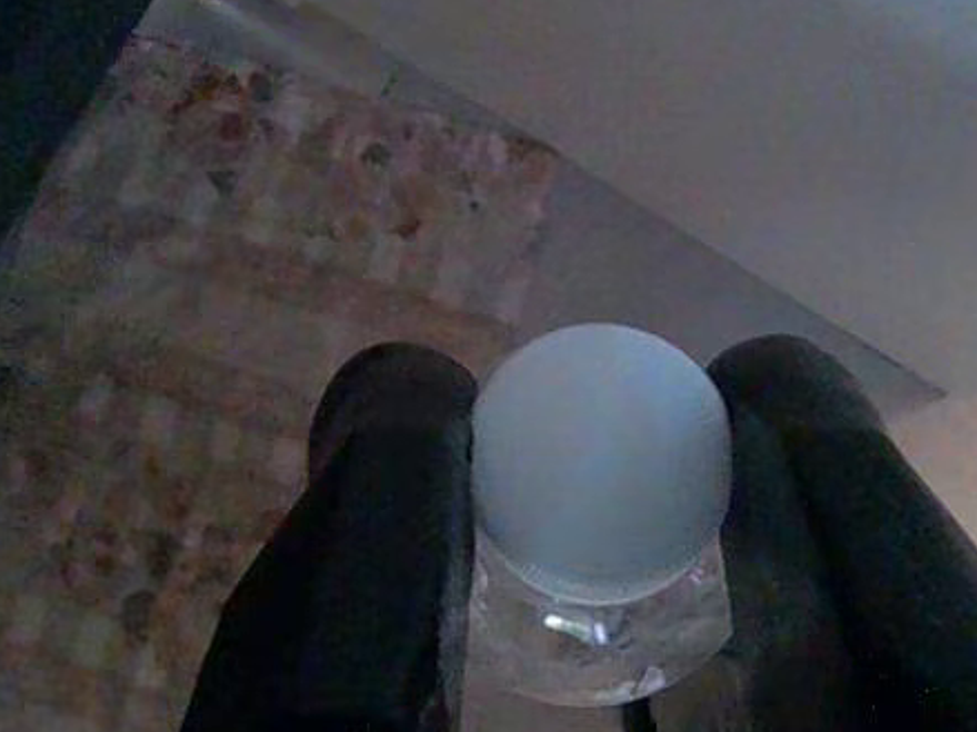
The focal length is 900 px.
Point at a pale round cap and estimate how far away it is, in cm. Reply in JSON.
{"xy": [602, 463], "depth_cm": 8.6}
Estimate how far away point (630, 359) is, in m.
0.09
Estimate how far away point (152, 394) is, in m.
0.68
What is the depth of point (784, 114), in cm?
35.7
